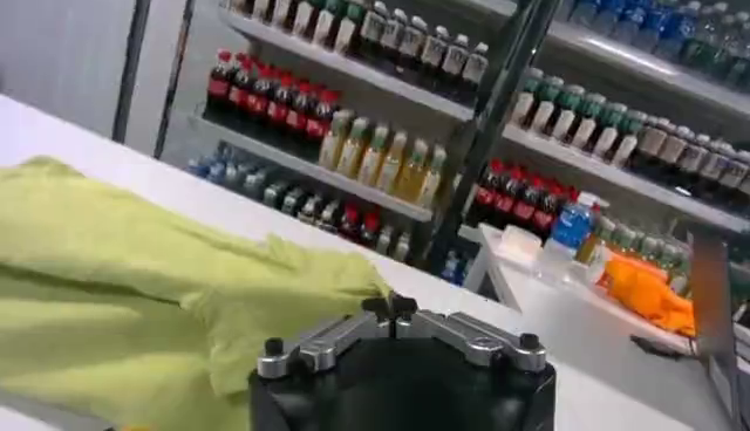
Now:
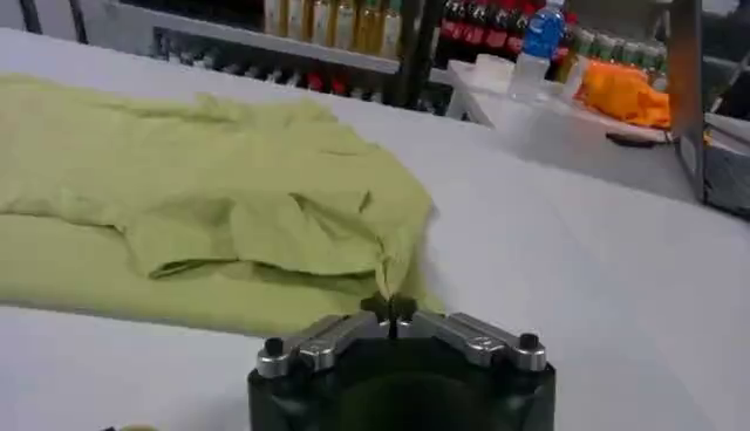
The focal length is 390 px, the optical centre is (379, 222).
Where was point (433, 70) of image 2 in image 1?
[462, 227]
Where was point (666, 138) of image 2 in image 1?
[691, 349]
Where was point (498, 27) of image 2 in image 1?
[527, 201]
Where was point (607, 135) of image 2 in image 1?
[632, 337]
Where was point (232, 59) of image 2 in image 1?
[281, 177]
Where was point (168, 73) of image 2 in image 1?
[230, 204]
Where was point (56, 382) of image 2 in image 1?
out of view
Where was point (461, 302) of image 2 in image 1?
out of view
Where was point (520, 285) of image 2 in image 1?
out of view
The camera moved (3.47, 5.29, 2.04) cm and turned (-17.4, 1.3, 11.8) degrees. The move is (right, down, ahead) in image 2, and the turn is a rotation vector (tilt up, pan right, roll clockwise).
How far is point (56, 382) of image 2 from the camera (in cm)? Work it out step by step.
Same point in image 1: out of view, so can't triangulate
Depth ≈ 16.3 cm
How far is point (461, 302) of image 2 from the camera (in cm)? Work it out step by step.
Same point in image 1: out of view, so can't triangulate
Depth ≈ 25.4 cm
